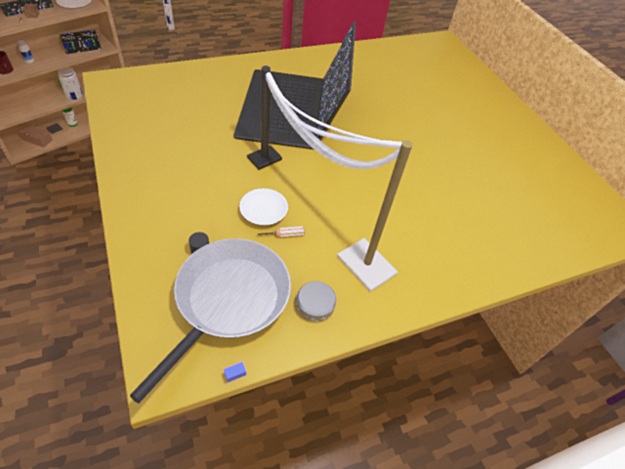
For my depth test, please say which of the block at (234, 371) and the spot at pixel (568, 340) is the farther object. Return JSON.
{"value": "spot at pixel (568, 340)"}
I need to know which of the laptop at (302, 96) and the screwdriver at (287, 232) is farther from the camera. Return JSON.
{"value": "laptop"}
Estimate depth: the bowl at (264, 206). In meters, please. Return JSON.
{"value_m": 1.14}
